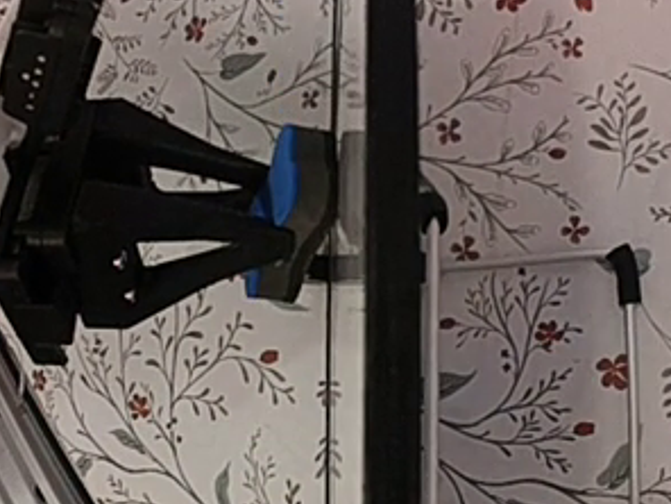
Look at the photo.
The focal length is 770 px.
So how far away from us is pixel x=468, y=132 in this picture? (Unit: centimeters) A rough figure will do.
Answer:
Its depth is about 38 centimeters.
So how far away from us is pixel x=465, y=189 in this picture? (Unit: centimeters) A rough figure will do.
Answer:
Its depth is about 38 centimeters.
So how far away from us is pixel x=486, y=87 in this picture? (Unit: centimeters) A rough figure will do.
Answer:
Its depth is about 38 centimeters.
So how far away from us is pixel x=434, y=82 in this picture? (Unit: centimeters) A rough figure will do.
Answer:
Its depth is about 39 centimeters.
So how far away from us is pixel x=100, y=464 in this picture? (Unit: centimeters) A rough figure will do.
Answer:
Its depth is about 45 centimeters.
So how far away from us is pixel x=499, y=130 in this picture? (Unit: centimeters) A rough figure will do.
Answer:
Its depth is about 37 centimeters.
